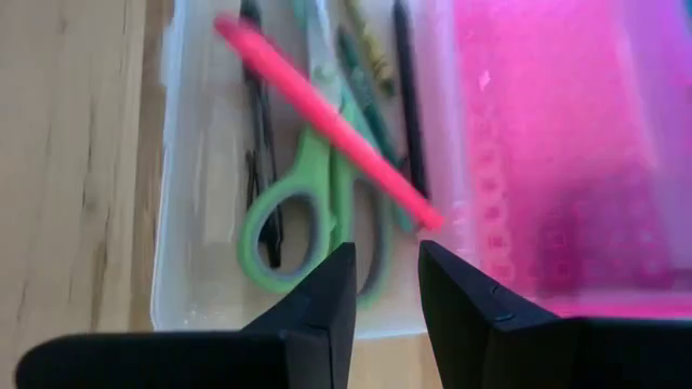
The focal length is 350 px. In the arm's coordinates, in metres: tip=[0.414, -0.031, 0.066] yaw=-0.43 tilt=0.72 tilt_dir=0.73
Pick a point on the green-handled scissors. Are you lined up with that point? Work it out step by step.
Green-handled scissors: pixel (315, 220)
Spot straight below the gripper: (331, 270)
Offset right in the image ~ -0.012 m
Offset up in the image ~ 0.021 m
Image right, in the arm's axes = (cos(yaw), sin(yaw)) = (cos(-0.43), sin(-0.43)) = (0.909, -0.417)
Image up, in the arm's axes = (-sin(yaw), cos(yaw)) = (0.417, 0.909)
Move = offset right * image right + offset up * image up = -0.012 * (0.909, -0.417) + 0.021 * (0.417, 0.909) = (-0.002, 0.024) m
New position = tip + move = (0.414, -0.031) + (-0.002, 0.024) = (0.412, -0.007) m
Distance to move = sqrt((-0.002)**2 + 0.024**2) = 0.024 m
Lined up (within 0.02 m)? 0.024 >= 0.02, so no
